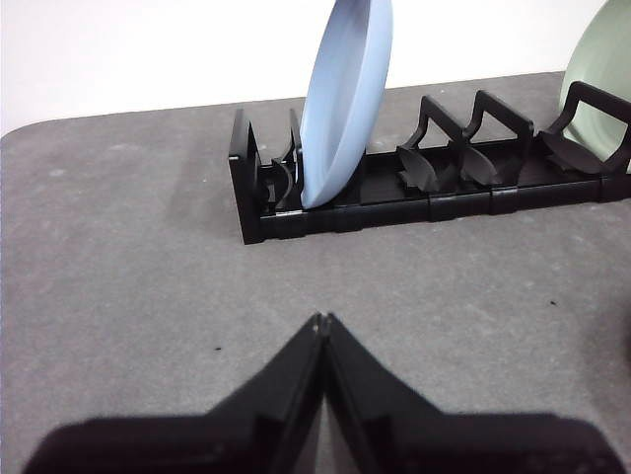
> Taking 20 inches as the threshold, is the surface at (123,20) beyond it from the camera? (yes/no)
yes
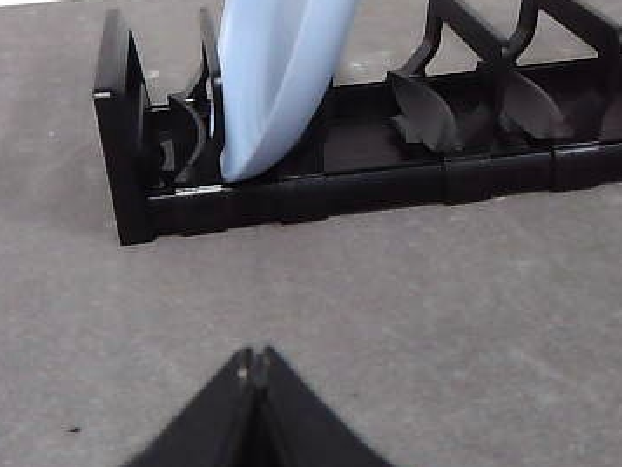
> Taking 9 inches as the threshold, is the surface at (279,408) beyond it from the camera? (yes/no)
no
